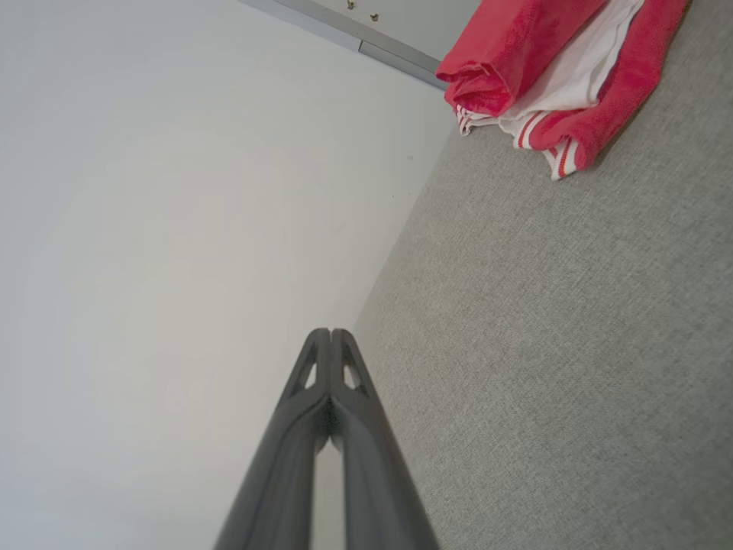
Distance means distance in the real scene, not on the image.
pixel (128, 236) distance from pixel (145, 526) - 767 mm
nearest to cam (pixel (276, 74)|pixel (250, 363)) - Pixel (276, 74)
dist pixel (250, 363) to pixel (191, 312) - 160 mm
